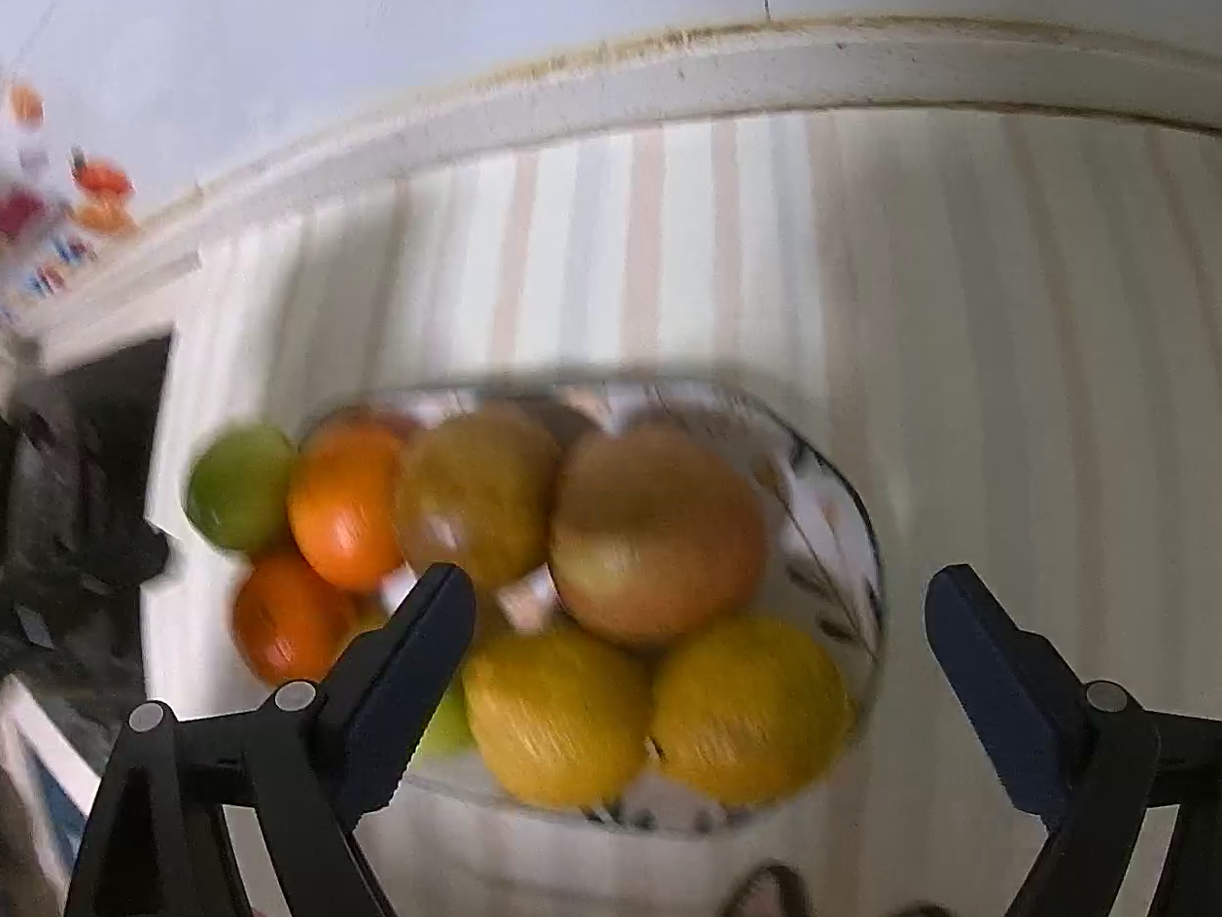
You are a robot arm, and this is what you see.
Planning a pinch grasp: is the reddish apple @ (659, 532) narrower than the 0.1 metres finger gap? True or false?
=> true
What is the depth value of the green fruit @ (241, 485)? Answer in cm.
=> about 19.0 centimetres
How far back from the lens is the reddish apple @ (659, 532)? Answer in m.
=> about 0.157 metres
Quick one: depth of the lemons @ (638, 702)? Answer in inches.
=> about 6.3 inches
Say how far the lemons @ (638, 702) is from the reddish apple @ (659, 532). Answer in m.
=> about 0.054 metres
